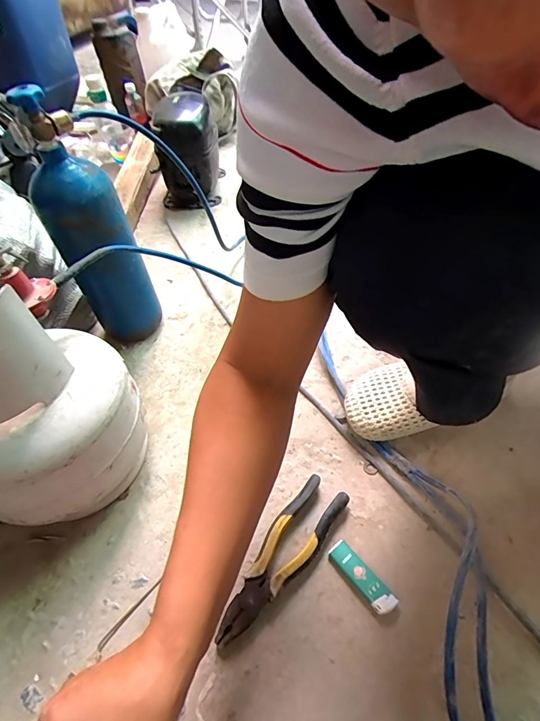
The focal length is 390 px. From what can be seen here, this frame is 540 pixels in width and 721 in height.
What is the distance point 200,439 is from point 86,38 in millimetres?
2259

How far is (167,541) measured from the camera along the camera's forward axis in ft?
1.495

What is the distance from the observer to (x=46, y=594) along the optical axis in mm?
424

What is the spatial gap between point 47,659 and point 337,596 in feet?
0.982

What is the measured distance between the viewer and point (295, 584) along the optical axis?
1.381 ft

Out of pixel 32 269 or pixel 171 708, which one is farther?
pixel 32 269

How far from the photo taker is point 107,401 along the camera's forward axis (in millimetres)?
408

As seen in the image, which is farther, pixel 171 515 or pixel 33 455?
pixel 171 515

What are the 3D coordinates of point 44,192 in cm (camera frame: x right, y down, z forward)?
(-27.7, -20.5, 47.6)

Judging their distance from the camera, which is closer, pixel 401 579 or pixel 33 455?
pixel 33 455

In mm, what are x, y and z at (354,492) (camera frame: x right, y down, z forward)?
(105, 165, 485)

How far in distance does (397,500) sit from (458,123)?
0.426m

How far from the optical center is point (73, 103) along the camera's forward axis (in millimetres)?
1392

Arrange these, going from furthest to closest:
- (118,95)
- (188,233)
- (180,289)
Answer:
(118,95)
(188,233)
(180,289)

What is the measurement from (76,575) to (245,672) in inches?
8.29

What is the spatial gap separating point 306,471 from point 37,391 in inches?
12.66

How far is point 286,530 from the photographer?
1.485ft

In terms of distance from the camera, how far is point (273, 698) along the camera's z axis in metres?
0.361

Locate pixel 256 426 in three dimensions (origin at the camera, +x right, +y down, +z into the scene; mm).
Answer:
(-11, 53, 311)

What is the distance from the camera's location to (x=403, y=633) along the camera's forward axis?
0.388m

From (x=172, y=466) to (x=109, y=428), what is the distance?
0.448 ft

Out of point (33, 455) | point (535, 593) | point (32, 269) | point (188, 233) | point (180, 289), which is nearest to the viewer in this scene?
point (33, 455)

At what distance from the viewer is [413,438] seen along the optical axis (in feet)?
1.727
